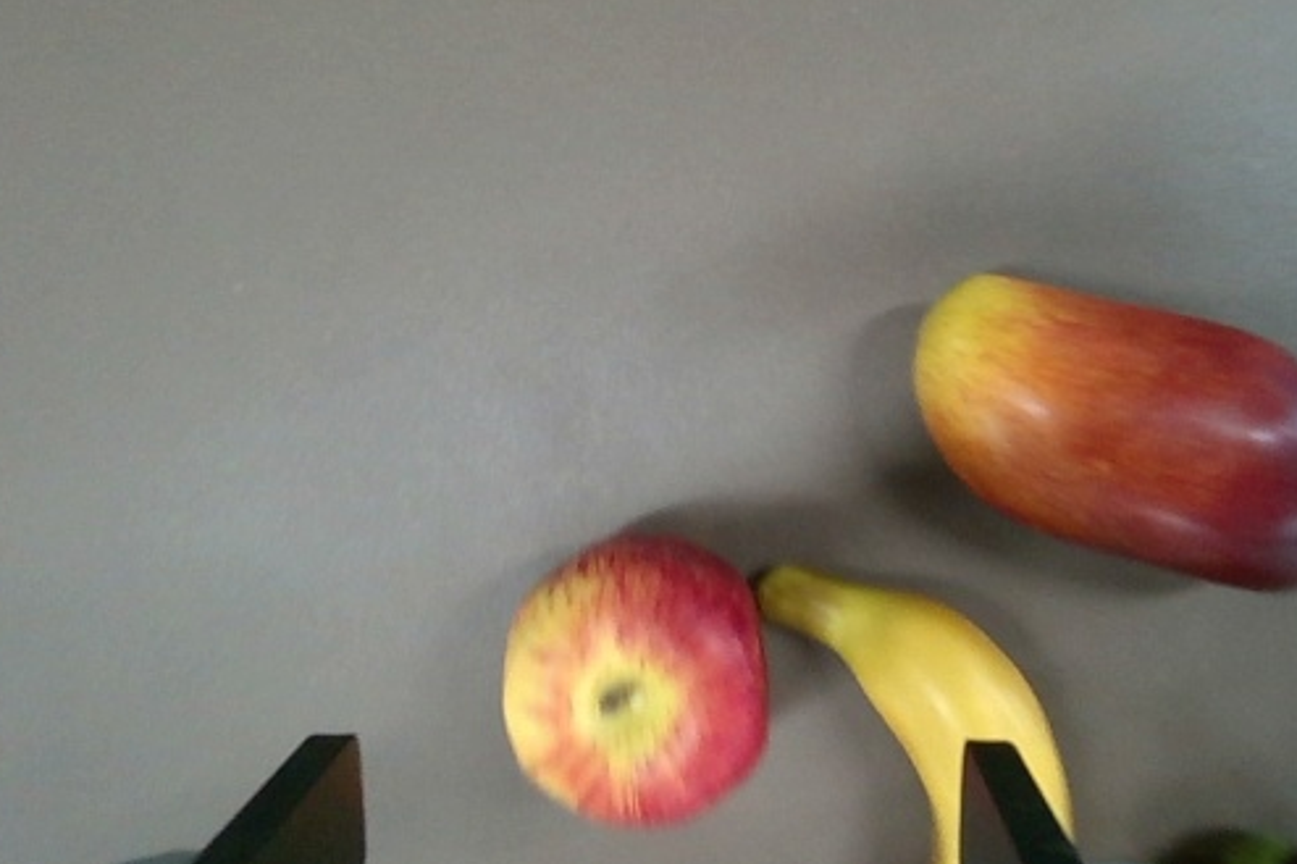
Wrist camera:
### Is a left pan the correct fix for the banana being off-centre?
no

### If the banana were knocked straight sideways toward the farther of the photo's left and right edges, which edge would it head for, left or right?
left

